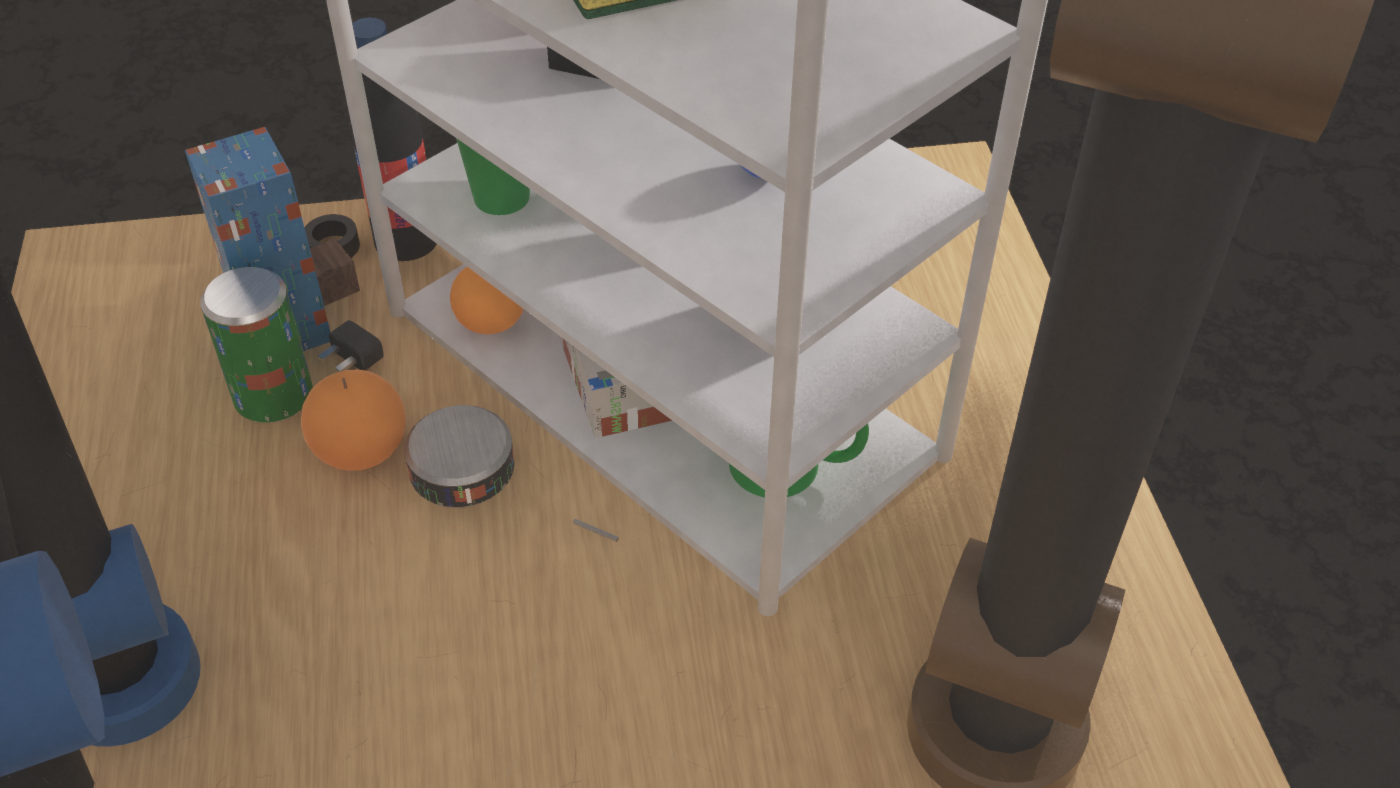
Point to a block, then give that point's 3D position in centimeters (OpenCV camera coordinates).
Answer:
(334,271), at (-32.3, -10.8, 129.1)

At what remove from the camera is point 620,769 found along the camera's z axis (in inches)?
39.47

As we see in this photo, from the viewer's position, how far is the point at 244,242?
116.5 cm

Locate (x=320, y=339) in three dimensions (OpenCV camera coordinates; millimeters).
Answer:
(-331, -47, 1272)

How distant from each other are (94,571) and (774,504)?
444 millimetres

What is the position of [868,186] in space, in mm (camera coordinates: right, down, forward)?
(116, -143, 1006)

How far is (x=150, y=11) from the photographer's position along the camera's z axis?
3240 mm

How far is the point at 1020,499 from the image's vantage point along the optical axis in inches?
30.84

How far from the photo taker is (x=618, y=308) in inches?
43.70

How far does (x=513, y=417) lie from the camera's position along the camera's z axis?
1222mm

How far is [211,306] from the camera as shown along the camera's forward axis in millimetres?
1134

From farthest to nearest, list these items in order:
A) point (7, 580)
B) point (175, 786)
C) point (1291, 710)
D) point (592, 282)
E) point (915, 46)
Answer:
point (1291, 710) > point (592, 282) > point (175, 786) > point (915, 46) > point (7, 580)

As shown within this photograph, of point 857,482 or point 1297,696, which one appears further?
point 1297,696

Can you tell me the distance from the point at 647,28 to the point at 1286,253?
7.029 feet

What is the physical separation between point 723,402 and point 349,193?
194.5 cm

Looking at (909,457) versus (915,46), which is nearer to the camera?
(915,46)

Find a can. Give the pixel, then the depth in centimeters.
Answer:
[257,343], 114.4 centimeters

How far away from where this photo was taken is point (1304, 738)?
203.4cm

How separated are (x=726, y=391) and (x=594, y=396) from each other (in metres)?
0.147
